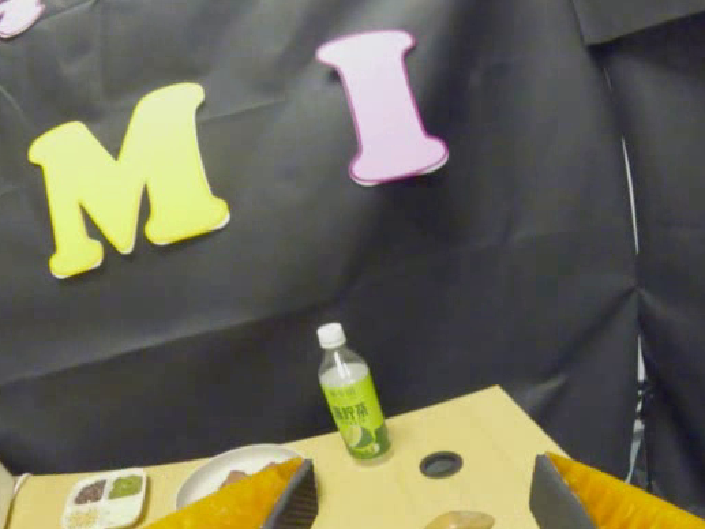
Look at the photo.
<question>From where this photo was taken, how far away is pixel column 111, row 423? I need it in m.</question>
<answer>0.686</answer>
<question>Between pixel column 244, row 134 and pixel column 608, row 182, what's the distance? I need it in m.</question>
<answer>0.682</answer>
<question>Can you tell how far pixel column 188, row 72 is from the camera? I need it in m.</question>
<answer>0.679</answer>
